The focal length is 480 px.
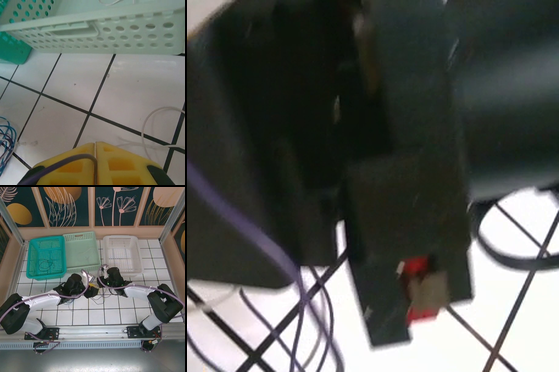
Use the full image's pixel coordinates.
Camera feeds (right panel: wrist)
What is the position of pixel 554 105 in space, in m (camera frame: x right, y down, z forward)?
(0.034, -0.015, 0.096)

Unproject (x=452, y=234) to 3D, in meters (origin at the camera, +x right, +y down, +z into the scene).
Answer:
(0.013, 0.008, 0.081)

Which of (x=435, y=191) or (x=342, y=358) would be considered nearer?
(x=435, y=191)

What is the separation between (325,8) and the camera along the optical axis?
89mm

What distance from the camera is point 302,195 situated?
0.337 ft

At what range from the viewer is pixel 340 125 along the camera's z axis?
9.4 cm

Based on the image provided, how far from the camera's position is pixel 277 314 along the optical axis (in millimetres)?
221

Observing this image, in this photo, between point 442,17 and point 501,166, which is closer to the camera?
point 442,17

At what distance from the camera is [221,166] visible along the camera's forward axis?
0.093m

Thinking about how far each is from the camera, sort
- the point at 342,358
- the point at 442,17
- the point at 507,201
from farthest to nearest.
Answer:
the point at 507,201 > the point at 342,358 > the point at 442,17

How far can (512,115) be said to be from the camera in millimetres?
96

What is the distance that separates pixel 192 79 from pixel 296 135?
2.2cm

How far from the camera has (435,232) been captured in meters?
0.081

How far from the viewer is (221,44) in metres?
0.088

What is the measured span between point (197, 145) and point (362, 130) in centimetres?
3.2

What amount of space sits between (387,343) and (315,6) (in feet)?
0.215

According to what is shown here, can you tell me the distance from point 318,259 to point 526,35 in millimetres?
62
